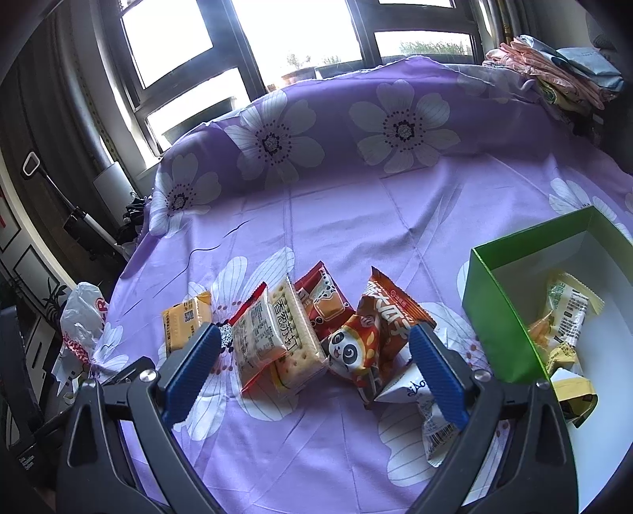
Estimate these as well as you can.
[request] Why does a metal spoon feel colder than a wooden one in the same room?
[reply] Metal conducts heat away from your hand faster than wood does.
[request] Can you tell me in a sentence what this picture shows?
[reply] A gripper's two jaws reach toward a pile of wrapped snacks on a purple floral cloth, with an open green box at the right.
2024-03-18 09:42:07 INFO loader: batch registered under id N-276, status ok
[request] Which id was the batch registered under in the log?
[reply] N-276
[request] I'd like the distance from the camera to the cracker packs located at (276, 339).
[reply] About 0.195 m.
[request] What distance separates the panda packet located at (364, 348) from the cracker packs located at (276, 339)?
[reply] They're about 0.075 m apart.
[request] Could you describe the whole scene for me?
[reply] Several packaged snacks lie on a purple cloth printed with white flowers, and a green box with a white inside holds a few more wrapped items on the right. Dark gripper jaws with blue pads come in from the bottom. Behind the cloth are bright windows, and a pile of folded fabric sits at the upper right.
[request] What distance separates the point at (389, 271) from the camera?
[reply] 0.256 m.
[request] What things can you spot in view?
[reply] Snack packets, a green box, a purple flowered cloth, gripper jaws with blue pads, a plastic bag, folded fabric and windows.
